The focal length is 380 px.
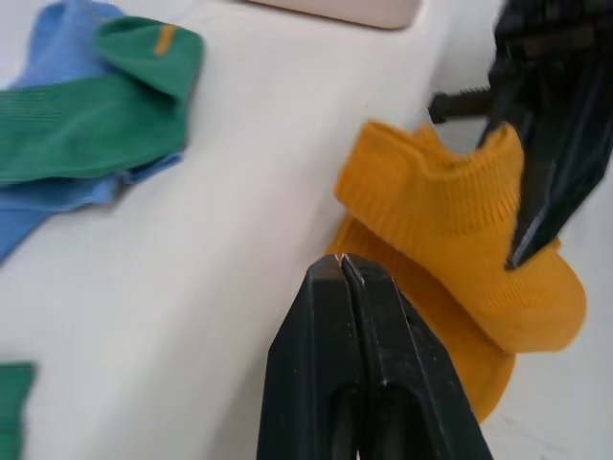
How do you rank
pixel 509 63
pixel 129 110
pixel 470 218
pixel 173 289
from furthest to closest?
pixel 129 110
pixel 173 289
pixel 509 63
pixel 470 218

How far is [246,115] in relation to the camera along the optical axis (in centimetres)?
23.7

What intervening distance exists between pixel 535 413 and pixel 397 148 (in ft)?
0.38

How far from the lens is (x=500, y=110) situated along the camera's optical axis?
0.13 m

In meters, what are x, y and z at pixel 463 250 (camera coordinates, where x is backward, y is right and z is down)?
(-0.107, 0.044, 0.006)

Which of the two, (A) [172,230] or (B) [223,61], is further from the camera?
(B) [223,61]

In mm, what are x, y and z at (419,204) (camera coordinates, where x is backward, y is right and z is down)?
(-112, 33, -7)

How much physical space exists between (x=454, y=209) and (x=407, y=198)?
1.6 cm

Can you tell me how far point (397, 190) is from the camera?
0.388 feet

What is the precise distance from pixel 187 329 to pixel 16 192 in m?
0.11

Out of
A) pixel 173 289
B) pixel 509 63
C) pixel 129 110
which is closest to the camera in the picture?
pixel 509 63

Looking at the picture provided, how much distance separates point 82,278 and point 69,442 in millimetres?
65

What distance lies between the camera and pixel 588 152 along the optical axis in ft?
0.34

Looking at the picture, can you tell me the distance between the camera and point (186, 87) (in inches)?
9.27

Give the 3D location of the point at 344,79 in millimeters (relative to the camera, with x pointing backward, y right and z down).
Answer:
(-268, 26, -106)

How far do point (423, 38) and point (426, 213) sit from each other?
258 millimetres

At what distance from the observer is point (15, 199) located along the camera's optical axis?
178 mm

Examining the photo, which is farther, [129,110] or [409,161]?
[129,110]

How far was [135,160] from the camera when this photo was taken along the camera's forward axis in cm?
18.8

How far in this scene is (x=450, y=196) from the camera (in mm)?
103

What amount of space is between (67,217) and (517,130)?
196 millimetres

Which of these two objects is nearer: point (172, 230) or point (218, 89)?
point (172, 230)

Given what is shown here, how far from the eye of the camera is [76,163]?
0.561 ft
